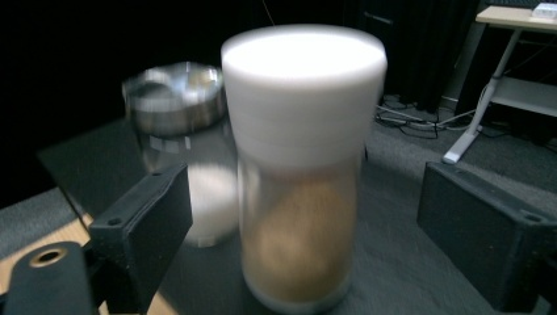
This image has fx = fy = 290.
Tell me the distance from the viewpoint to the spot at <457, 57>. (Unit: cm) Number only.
173.7
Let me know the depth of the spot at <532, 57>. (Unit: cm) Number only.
154.3
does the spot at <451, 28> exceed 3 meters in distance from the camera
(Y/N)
N
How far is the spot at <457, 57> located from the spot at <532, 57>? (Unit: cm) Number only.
35.0
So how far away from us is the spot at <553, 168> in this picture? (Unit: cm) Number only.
147.0
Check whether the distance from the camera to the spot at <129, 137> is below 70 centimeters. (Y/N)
Y
